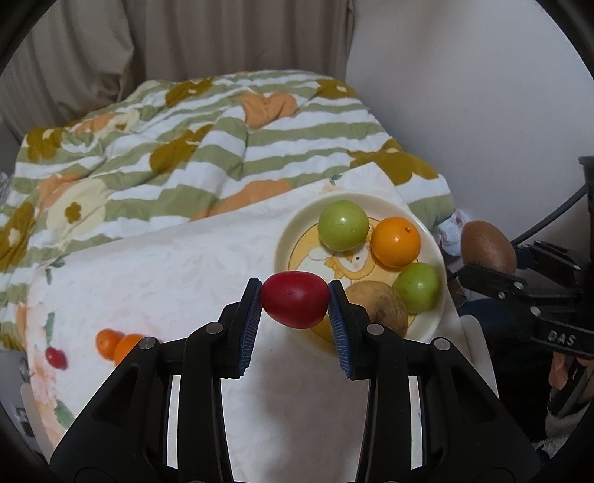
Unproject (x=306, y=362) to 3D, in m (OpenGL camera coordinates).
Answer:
(0.010, -0.132, -0.196)

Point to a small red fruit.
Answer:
[56,357]

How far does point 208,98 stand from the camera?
0.763 meters

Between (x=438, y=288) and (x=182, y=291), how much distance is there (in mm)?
272

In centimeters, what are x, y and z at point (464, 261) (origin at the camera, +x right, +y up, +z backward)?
(12.3, -2.5, -13.2)

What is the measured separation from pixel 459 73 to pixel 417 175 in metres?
0.433

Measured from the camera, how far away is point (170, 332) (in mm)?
197

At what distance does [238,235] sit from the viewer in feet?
0.867

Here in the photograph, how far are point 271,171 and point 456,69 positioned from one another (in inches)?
26.73

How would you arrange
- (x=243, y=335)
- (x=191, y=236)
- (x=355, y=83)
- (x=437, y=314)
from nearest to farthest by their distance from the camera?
1. (x=243, y=335)
2. (x=437, y=314)
3. (x=191, y=236)
4. (x=355, y=83)

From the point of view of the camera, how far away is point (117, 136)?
1.864 ft

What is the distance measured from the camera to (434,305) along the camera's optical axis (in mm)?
203

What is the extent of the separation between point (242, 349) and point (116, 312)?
0.792ft

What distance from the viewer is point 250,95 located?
707 mm

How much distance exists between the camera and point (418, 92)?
65.1cm

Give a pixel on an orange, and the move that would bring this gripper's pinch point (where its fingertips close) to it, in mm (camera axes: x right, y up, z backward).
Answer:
(395, 241), offset (103, 21, -88)

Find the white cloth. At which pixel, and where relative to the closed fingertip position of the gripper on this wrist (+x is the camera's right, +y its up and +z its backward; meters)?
[166, 267], offset (-0.150, -0.011, -0.104)

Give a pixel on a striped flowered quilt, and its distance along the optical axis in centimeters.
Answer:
(185,148), 55.1 centimeters

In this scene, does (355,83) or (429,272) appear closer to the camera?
(429,272)

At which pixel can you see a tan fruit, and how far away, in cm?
(379,306), 16.5 cm

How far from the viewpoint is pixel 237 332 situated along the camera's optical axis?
2.89 inches

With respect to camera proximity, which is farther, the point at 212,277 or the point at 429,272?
the point at 212,277
